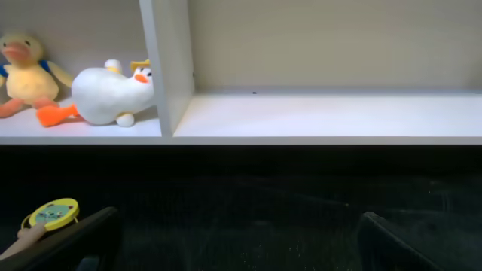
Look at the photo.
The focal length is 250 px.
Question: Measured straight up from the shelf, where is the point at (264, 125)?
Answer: 0 millimetres.

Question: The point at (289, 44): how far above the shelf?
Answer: 79 millimetres.

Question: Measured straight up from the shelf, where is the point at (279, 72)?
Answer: 29 millimetres.

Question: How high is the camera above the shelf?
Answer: 156 millimetres.

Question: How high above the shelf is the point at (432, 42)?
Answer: 82 millimetres.

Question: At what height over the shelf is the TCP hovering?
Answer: 80 millimetres.

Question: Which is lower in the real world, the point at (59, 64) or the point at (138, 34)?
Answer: The point at (59, 64).

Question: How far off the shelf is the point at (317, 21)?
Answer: 116 millimetres.

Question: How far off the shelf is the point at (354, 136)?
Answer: 0 millimetres.

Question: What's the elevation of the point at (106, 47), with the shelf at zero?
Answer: 79 millimetres.

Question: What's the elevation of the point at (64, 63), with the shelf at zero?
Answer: 54 millimetres.

